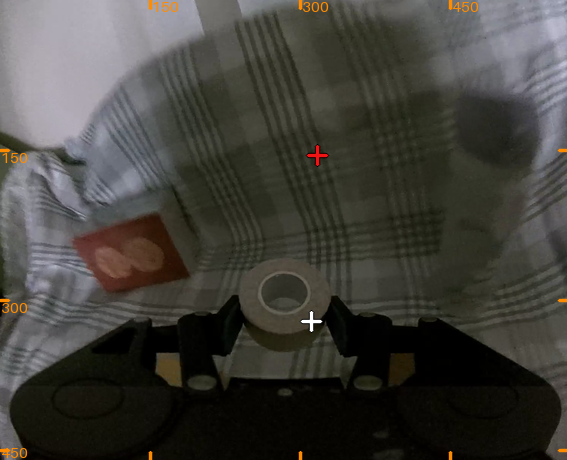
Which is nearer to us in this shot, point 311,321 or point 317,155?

point 311,321

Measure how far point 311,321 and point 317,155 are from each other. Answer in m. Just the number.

0.182

